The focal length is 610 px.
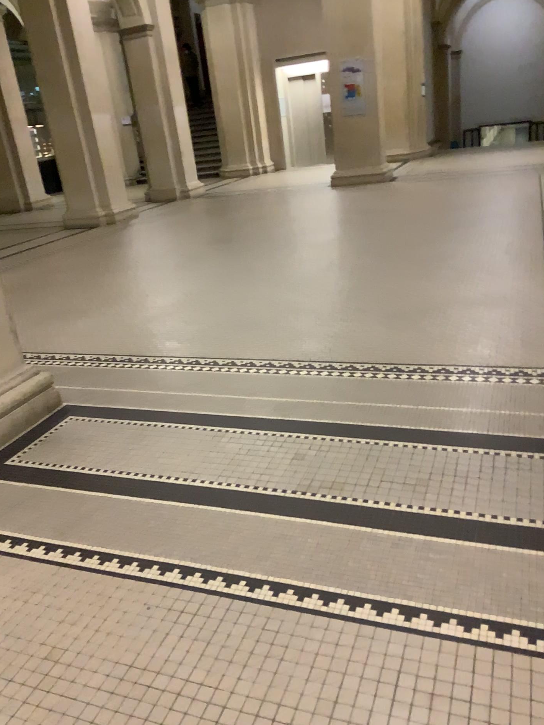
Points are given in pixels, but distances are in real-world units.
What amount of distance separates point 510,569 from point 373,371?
1636mm

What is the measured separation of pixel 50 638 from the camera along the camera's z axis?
1832mm

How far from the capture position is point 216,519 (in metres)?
2.29

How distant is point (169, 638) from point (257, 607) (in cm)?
27

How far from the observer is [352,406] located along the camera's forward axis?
3.02m

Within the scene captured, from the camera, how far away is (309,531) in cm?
216

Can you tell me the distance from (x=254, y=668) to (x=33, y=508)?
4.24 feet

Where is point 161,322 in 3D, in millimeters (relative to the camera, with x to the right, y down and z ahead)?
(-827, -300, 4580)

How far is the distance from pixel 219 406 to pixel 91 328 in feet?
6.07

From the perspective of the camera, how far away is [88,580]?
205 centimetres

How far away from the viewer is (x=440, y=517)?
2158 mm

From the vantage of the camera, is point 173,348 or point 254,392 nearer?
point 254,392

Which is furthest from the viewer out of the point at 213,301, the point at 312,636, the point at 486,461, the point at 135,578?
the point at 213,301

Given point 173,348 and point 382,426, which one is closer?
point 382,426

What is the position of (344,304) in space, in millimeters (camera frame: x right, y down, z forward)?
(532, -424, 4510)

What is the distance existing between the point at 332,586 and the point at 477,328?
239 centimetres

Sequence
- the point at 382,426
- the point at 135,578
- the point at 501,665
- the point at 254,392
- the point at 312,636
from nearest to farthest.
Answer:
the point at 501,665
the point at 312,636
the point at 135,578
the point at 382,426
the point at 254,392

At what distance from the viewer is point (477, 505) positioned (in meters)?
2.17

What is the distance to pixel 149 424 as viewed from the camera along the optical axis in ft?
10.3

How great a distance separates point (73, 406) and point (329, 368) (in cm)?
145

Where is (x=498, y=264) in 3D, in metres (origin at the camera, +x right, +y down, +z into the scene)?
(1.83, -0.80, 4.96)

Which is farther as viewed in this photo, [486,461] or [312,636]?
[486,461]

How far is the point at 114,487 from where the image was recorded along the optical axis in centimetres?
259
